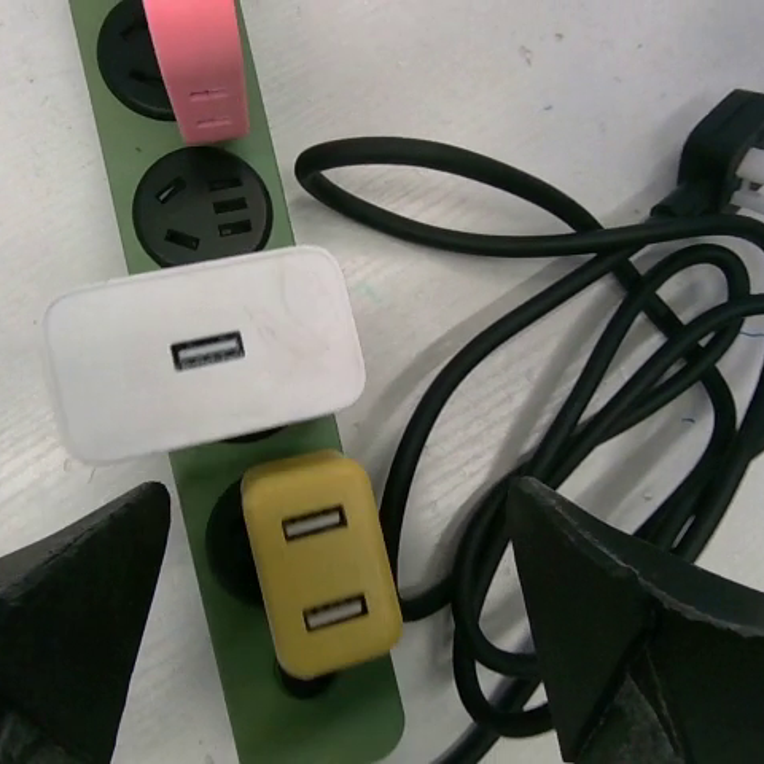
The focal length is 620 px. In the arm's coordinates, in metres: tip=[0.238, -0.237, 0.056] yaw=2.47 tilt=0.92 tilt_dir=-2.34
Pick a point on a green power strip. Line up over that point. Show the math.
Green power strip: at (352, 725)
Spot straight below the gripper: (340, 489)
Offset right in the image ≈ 0.005 m
Offset up in the image ≈ -0.064 m
Image right, in the arm's axes = (cos(yaw), sin(yaw)) = (cos(2.47), sin(2.47)) = (-0.783, 0.622)
Image up, in the arm's axes = (-sin(yaw), cos(yaw)) = (-0.622, -0.783)
Move = offset right × image right + offset up × image up = 0.005 × (-0.783, 0.622) + (-0.064) × (-0.622, -0.783) = (0.036, 0.053) m
Target = tip + move = (0.238, -0.237) + (0.036, 0.053) = (0.274, -0.184) m
Length of the move = √(0.036² + 0.053²) = 0.064 m
Lined up to begin with (within 0.02 m)? 0.064 ≥ 0.02, so no
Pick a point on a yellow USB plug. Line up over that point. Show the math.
Yellow USB plug: at (309, 505)
Spot straight below the gripper: (340, 489)
Offset right in the image ≈ -0.009 m
Offset up in the image ≈ 0.000 m
Image right, in the arm's axes = (cos(yaw), sin(yaw)) = (cos(2.47), sin(2.47)) = (-0.783, 0.622)
Image up, in the arm's axes = (-sin(yaw), cos(yaw)) = (-0.622, -0.783)
Move = offset right × image right + offset up × image up = -0.009 × (-0.783, 0.622) + 0.000 × (-0.622, -0.783) = (0.007, -0.006) m
Target = tip + move = (0.238, -0.237) + (0.007, -0.006) = (0.245, -0.243) m
Length of the move = √(0.007² + (-0.006)²) = 0.009 m
Lined up to begin with (within 0.02 m)? 0.009 < 0.02, so yes
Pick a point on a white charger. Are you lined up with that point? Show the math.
White charger: at (171, 358)
Spot straight below the gripper: (340, 489)
Offset right in the image ≈ -0.033 m
Offset up in the image ≈ 0.026 m
Image right, in the arm's axes = (cos(yaw), sin(yaw)) = (cos(2.47), sin(2.47)) = (-0.783, 0.622)
Image up, in the arm's axes = (-sin(yaw), cos(yaw)) = (-0.622, -0.783)
Move = offset right × image right + offset up × image up = -0.033 × (-0.783, 0.622) + 0.026 × (-0.622, -0.783) = (0.010, -0.041) m
Target = tip + move = (0.238, -0.237) + (0.010, -0.041) = (0.248, -0.278) m
Length of the move = √(0.010² + (-0.041)²) = 0.042 m
Lined up (within 0.02 m)? 0.042 ≥ 0.02, so no
